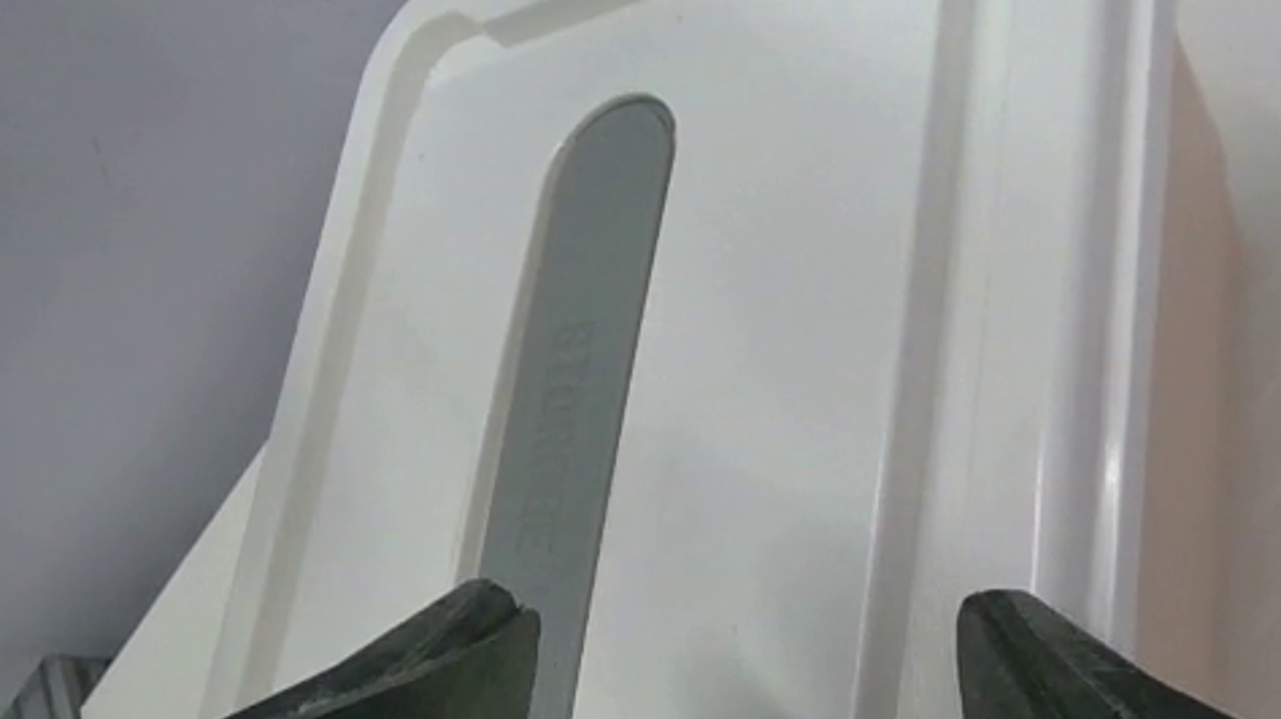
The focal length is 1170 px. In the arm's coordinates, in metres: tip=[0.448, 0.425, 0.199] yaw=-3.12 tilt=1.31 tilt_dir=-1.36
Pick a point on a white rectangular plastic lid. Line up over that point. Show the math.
White rectangular plastic lid: pixel (758, 155)
Going straight down, the gripper lands at: (839, 641)
Gap right in the image ≈ -0.014 m
Gap up in the image ≈ 0.090 m
Image right, in the arm's axes = (cos(yaw), sin(yaw)) = (cos(-3.12), sin(-3.12)) = (-1.000, -0.022)
Image up, in the arm's axes = (-sin(yaw), cos(yaw)) = (0.022, -1.000)
Move = gap right · image right + gap up · image up = -0.014 · (-1.000, -0.022) + 0.090 · (0.022, -1.000) = (0.016, -0.090) m
New position = tip + move = (0.448, 0.425) + (0.016, -0.090) = (0.464, 0.335) m
Distance to move = √(0.016² + (-0.090)²) = 0.091 m
Lined up before the move (within 0.02 m)? 0.091 ≥ 0.02, so no
